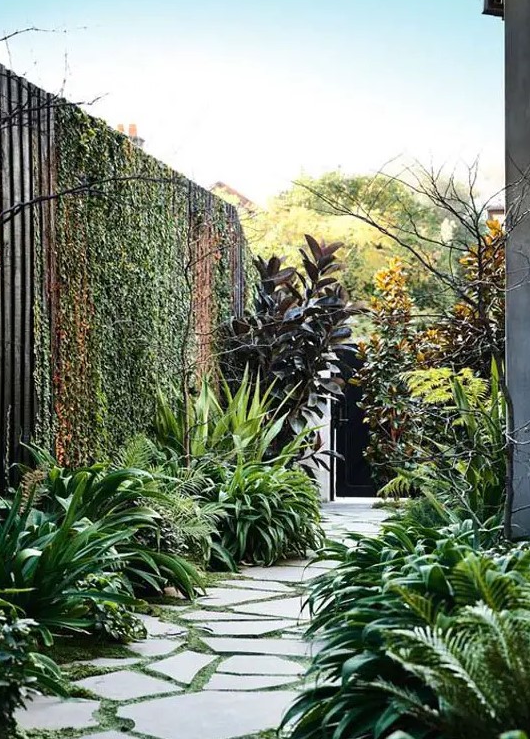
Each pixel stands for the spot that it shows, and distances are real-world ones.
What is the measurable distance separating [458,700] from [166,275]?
5808mm

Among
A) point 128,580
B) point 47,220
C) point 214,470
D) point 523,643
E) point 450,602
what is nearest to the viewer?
point 523,643

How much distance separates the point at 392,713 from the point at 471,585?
0.36m

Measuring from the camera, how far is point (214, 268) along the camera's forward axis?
29.7 ft

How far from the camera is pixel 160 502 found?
211 inches

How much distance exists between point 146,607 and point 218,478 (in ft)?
6.72

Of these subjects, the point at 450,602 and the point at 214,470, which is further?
the point at 214,470

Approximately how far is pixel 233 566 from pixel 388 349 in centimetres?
427

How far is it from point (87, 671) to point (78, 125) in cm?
346

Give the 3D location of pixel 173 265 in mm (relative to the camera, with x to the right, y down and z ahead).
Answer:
(-694, -789, 7788)

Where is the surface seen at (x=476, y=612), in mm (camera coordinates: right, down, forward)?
(435, 500, 2099)

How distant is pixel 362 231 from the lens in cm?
2794

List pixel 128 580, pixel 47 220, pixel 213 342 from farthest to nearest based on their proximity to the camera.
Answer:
pixel 213 342 → pixel 47 220 → pixel 128 580

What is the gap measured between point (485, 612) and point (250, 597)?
313 cm

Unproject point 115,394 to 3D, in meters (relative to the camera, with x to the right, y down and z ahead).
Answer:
(-0.95, 0.16, 6.50)

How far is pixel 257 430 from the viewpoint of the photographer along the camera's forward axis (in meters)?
7.54

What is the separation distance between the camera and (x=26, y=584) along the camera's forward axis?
3658mm

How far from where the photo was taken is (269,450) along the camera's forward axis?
8.81m

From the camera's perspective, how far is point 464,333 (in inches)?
302

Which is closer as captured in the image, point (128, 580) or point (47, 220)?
point (128, 580)

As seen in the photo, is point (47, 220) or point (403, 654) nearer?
point (403, 654)

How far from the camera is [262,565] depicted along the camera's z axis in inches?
247

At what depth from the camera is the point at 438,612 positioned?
2352 millimetres
